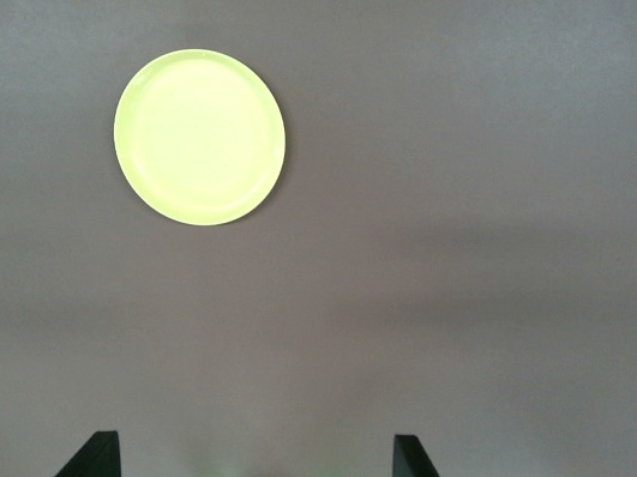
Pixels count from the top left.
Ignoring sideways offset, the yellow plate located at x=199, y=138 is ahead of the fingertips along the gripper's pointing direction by 37.2 cm.
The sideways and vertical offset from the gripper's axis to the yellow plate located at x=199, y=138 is 8.8 cm to the left and 17.2 cm up.
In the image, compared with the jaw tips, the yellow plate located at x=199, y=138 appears higher.
